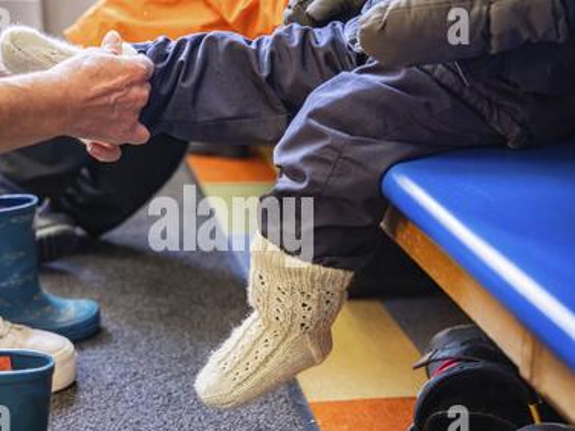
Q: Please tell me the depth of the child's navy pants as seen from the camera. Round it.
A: 1.5 m
